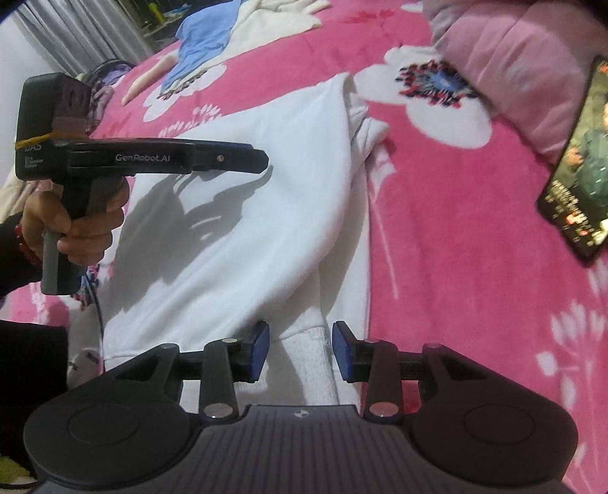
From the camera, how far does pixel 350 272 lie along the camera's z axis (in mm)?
190

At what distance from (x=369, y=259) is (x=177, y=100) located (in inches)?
17.40

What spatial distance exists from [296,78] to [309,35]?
0.18 m

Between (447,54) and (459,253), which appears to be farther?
(447,54)

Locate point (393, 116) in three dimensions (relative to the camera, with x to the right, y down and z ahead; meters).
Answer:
(0.089, -0.146, 0.251)

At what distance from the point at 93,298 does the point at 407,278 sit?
0.32m

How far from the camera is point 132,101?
521 mm

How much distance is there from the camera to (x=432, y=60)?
28.4 centimetres

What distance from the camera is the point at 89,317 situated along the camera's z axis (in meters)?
0.25

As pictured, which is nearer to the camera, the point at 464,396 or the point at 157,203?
the point at 464,396

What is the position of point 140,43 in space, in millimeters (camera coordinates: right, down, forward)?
(-951, -1263, 1076)

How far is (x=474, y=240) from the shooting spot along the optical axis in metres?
0.18

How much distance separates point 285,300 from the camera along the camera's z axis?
0.16 metres

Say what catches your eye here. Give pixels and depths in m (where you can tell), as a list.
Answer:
- rolled pink quilt (513,49)
- white garment (243,212): 0.215 m
- pink floral bed (456,266): 0.173 m
- lit phone (578,178)

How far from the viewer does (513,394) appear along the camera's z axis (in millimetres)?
52

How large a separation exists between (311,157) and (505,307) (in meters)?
0.17

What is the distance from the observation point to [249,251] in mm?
196
